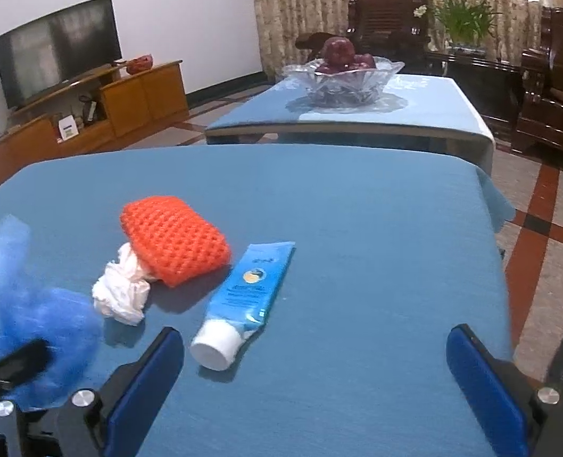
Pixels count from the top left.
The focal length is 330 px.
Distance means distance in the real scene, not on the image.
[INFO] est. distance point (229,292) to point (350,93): 52.5 centimetres
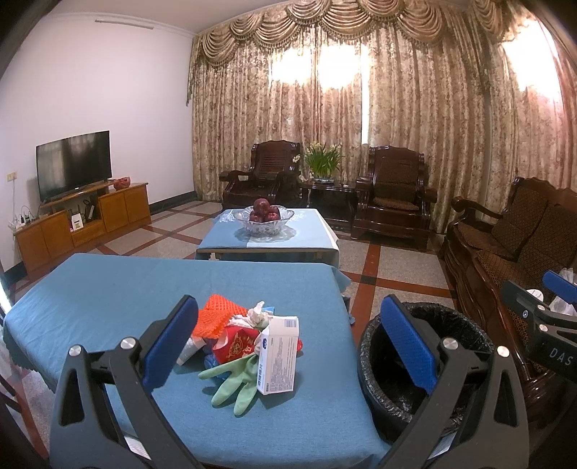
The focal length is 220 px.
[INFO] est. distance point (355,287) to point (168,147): 359.7 centimetres
